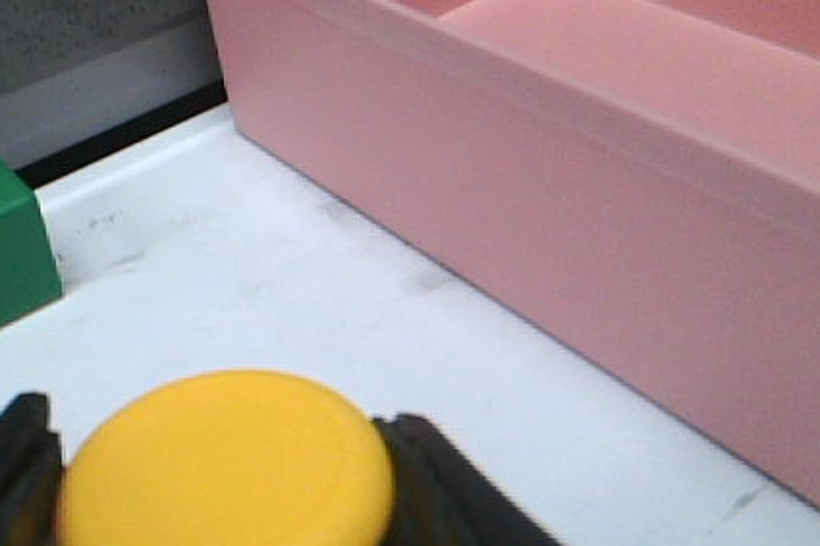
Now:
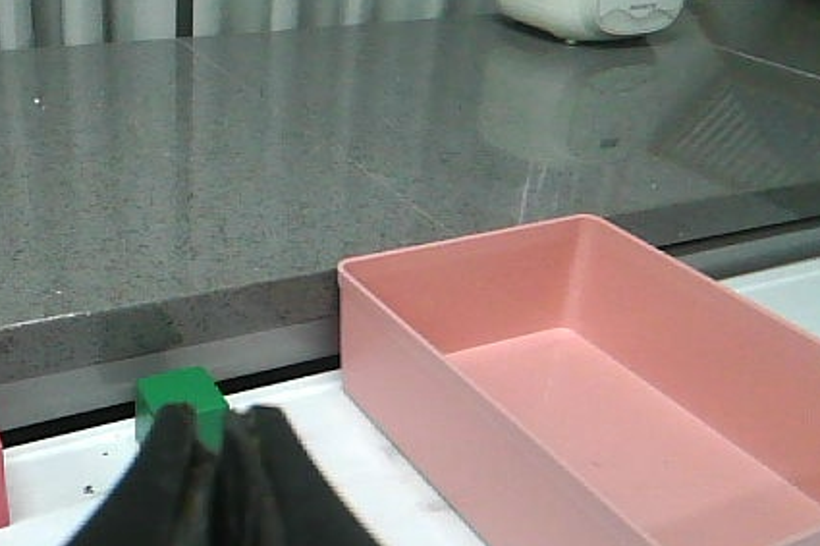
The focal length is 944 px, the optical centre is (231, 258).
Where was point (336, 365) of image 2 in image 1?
[220, 97]
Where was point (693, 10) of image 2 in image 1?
out of view
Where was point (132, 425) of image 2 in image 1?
out of view
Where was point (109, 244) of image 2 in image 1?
out of view
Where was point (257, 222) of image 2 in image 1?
out of view
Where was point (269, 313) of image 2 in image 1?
[81, 25]
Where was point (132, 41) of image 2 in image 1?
out of view
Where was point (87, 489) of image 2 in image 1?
out of view
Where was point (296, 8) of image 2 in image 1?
out of view
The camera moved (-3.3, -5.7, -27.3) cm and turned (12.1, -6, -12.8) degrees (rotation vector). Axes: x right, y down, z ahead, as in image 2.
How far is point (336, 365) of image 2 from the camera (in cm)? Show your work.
In image 1: (220, 97)
Lens distortion: small
Corrected for the turn = (220, 97) rotated by (-12.1, 6, 12.8) degrees = (332, 309)
Disparity in y = 309 − 365 = -56 px
Pixels from centre = 309 − 258 = 51 px
Depth = (focal length × move down − pixels from centre × move ahead) / disparity = (944 × (-5.7) − 51 × (-27.3)) / (-56) = (-5380.8 − (-1392.3)) / (-56) = -3988.5 / (-56) = 71.2 cm
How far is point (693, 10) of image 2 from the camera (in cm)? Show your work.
In image 1: out of view, so can't triangulate
Depth ≈ 147.3 cm
